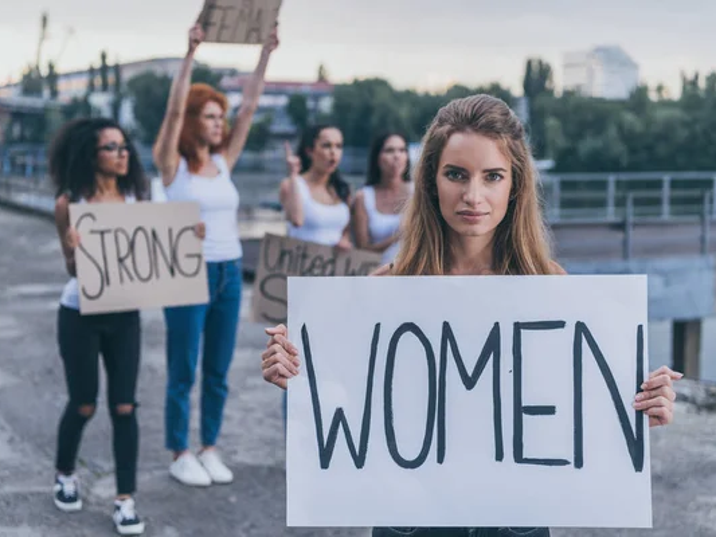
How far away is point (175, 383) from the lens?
4.90 metres

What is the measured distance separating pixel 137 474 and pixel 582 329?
11.3 ft

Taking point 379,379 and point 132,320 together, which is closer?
point 379,379

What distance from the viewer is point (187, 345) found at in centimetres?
482

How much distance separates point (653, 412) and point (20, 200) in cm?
2691

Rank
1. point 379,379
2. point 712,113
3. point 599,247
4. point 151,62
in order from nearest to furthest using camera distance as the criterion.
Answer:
point 379,379, point 599,247, point 151,62, point 712,113

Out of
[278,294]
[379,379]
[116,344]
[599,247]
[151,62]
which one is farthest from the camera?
[151,62]

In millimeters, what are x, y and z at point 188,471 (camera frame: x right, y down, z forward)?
(-799, 960, 5049)

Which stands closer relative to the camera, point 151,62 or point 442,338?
point 442,338

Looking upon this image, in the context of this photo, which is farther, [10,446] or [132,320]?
[10,446]

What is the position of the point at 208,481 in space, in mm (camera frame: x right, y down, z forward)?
(-701, 1001, 5030)

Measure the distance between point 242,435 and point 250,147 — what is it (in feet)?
51.7

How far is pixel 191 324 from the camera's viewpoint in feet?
15.7

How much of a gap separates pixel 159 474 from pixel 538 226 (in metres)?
3.29

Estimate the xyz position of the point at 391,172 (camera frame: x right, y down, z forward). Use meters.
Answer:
(0.16, -0.45, 5.04)

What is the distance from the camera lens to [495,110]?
2391 millimetres

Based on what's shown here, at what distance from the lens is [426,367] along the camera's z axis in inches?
90.8

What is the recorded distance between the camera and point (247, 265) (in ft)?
45.6

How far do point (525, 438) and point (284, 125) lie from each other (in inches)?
1286

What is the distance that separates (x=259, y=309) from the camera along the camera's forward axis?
5.11 m

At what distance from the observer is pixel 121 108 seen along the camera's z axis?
104 feet

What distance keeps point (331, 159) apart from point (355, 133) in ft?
101

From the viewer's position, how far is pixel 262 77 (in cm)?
502
